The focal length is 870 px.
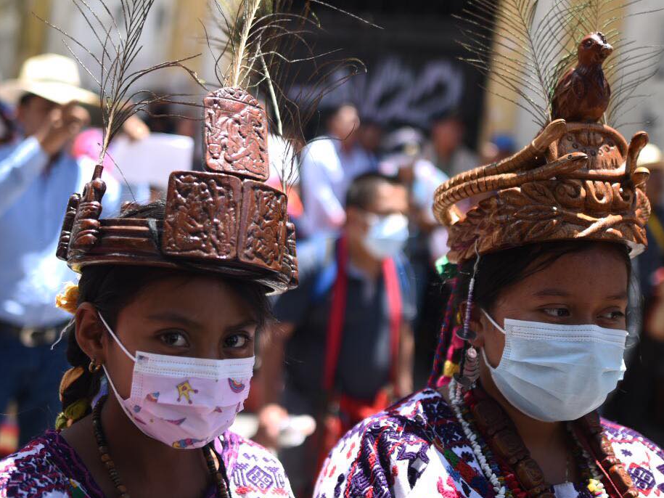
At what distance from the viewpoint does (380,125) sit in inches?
384

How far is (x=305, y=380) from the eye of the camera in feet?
12.6

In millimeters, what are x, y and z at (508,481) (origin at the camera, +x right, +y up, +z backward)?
(347, -459, -1763)

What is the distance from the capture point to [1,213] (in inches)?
129

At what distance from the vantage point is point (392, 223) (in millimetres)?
3930

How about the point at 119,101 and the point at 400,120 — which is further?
the point at 400,120

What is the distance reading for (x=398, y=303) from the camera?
12.9ft

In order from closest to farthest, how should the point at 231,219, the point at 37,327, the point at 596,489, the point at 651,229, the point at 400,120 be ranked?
the point at 231,219
the point at 596,489
the point at 37,327
the point at 651,229
the point at 400,120

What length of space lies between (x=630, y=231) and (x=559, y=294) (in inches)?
8.0

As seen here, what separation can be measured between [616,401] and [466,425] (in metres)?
3.00

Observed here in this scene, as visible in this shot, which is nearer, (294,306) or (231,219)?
(231,219)

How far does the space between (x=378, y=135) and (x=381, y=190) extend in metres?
5.00

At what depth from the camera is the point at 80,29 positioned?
10845 millimetres

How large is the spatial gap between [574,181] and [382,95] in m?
8.21

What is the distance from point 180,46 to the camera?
10626mm

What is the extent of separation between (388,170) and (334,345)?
6.41 ft

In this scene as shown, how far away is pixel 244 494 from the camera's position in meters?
1.68

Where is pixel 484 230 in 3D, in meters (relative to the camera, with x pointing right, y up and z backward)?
(0.32, 0.04, -1.84)

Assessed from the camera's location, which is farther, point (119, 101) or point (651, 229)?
point (651, 229)

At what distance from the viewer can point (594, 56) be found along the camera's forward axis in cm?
176

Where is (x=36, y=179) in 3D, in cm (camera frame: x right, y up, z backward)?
(-116, 27, -336)

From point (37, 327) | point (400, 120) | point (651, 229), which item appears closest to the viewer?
point (37, 327)

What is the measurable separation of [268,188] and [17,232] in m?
2.02
